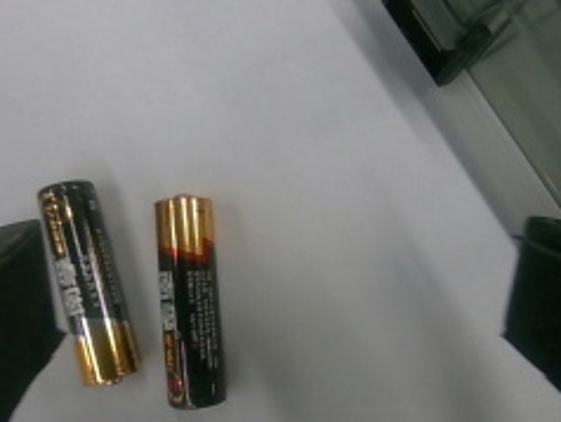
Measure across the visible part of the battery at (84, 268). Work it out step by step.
Real size ~ 4.8 cm
Edges: (63, 184), (113, 383)
Apparent size = sqrt((113 - 63)**2 + (383 - 184)**2) = 205 px
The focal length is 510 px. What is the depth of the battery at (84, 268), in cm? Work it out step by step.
Distance = focal length * real size / apparent size = 510 * 4.8 / 205 = 11.9 cm
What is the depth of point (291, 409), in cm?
12.7
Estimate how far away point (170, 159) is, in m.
0.133
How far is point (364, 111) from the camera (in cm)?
13.0
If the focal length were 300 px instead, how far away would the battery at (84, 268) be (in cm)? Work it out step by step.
Distance = focal length * real size / apparent size = 300 * 4.8 / 205 = 7.0 cm
